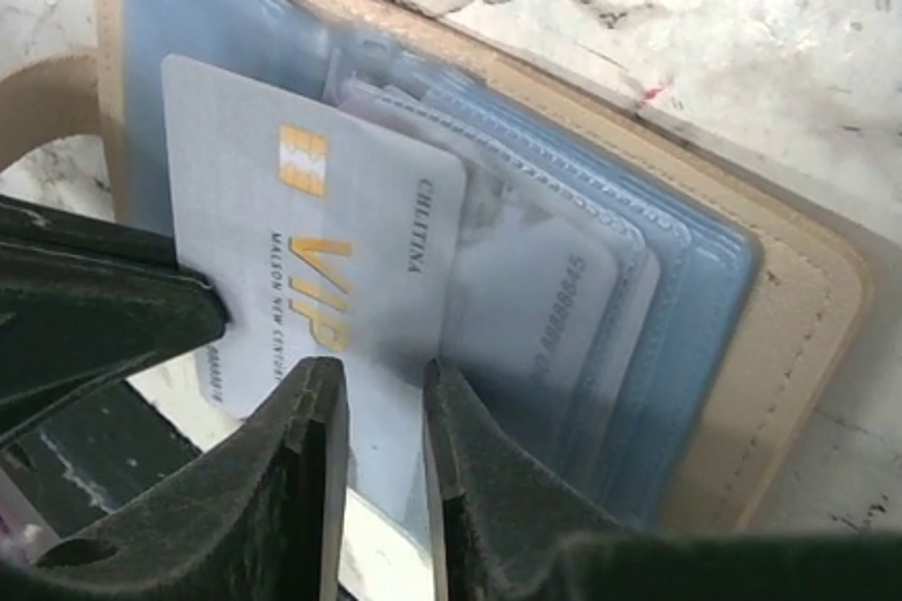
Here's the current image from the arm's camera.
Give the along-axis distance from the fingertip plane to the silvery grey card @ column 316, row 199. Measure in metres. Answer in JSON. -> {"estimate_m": 0.024}
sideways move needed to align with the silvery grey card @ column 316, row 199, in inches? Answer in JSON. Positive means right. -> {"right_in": -0.4}
